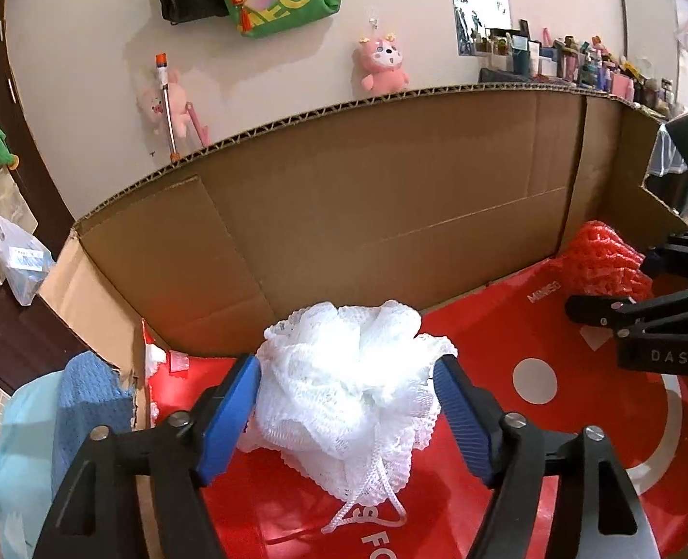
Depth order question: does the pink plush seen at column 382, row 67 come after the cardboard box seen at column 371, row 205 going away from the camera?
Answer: yes
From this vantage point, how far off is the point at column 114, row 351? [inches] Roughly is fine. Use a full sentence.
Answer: Looking through the camera, the point at column 114, row 351 is about 4 in away.
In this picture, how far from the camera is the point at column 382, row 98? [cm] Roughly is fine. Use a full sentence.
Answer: The range from the camera to the point at column 382, row 98 is 10 cm.
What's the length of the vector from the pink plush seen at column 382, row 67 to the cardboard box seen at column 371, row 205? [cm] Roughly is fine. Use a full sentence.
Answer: A straight line from the pink plush seen at column 382, row 67 to the cardboard box seen at column 371, row 205 would be 93 cm long.
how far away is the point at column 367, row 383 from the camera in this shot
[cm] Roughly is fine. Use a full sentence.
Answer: The distance from the camera to the point at column 367, row 383 is 11 cm.
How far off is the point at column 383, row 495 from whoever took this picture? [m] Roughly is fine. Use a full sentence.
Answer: The point at column 383, row 495 is at a depth of 0.10 m.
